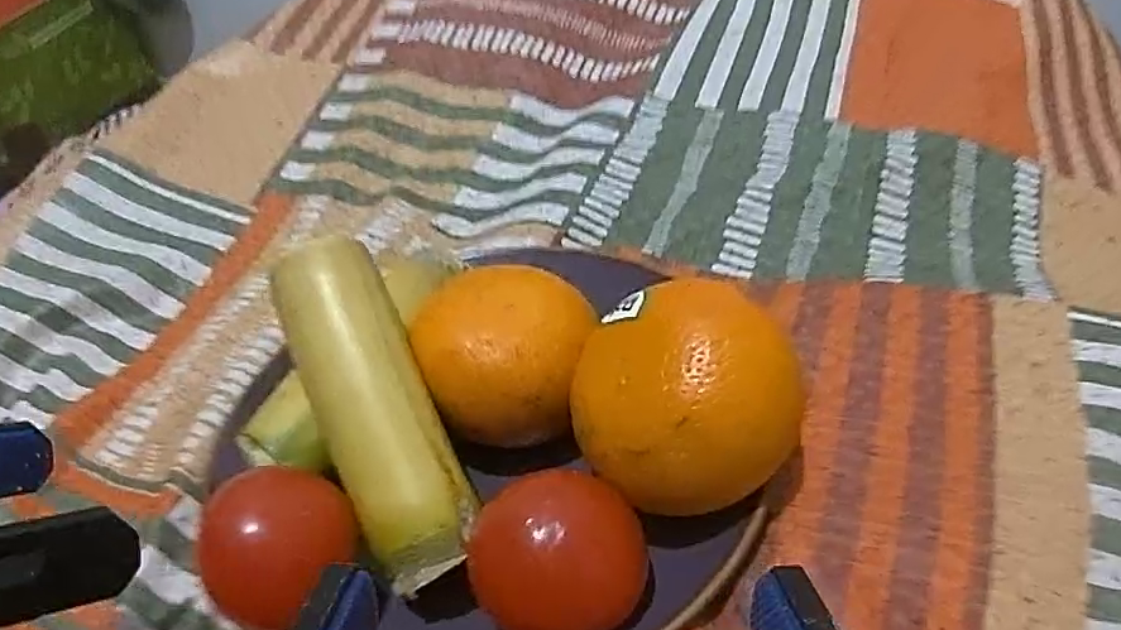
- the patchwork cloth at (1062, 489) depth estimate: 21 centimetres
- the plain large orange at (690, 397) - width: 6 centimetres
